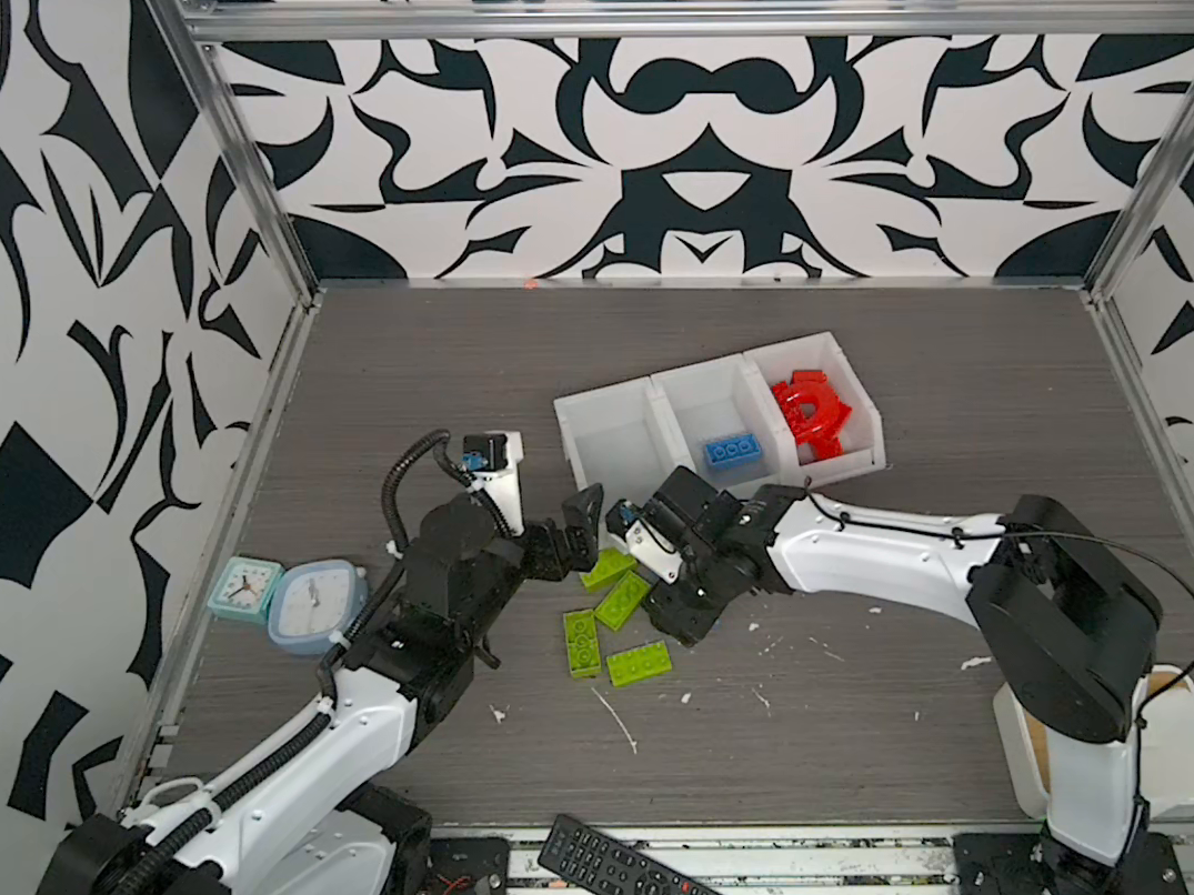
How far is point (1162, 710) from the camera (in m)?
0.780
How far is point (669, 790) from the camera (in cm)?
81.0
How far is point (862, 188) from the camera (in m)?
1.170
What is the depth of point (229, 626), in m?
0.905
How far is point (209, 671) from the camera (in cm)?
89.3
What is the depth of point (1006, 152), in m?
1.127
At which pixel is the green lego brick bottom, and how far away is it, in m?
(645, 663), 0.879 m
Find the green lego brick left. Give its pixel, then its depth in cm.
(582, 632), 89.1 cm
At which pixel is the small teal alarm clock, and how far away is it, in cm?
(246, 591), 91.2 cm
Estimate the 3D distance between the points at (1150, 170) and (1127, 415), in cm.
33.1
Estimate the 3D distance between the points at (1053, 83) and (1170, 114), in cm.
17.0
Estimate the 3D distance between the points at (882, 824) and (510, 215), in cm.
87.1
